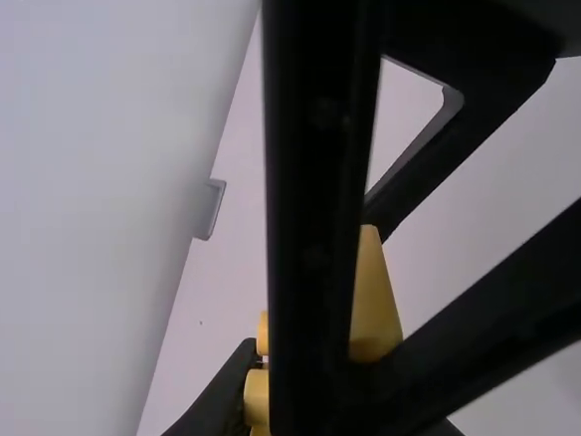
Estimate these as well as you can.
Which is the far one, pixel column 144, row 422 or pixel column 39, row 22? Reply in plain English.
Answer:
Of pixel column 144, row 422 and pixel column 39, row 22, the camera is farther from pixel column 144, row 422.
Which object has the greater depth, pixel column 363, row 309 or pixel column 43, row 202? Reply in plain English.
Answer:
Between pixel column 363, row 309 and pixel column 43, row 202, the more distant from the lens is pixel column 43, row 202.
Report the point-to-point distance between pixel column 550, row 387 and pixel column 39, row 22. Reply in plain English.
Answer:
From pixel column 550, row 387 to pixel column 39, row 22 it is 43.7 centimetres.
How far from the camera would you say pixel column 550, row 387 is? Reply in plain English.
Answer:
Pixel column 550, row 387 is at a depth of 20.1 centimetres.
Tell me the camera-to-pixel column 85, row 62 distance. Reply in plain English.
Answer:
Looking through the camera, pixel column 85, row 62 is about 34.5 centimetres away.
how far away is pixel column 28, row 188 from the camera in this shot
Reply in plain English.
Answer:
Pixel column 28, row 188 is at a depth of 33.1 centimetres.
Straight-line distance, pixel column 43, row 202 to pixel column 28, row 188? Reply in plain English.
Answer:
The straight-line distance between pixel column 43, row 202 and pixel column 28, row 188 is 1.6 centimetres.
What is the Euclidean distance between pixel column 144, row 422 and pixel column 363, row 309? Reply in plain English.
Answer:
The distance separating pixel column 144, row 422 and pixel column 363, row 309 is roughly 43.2 centimetres.
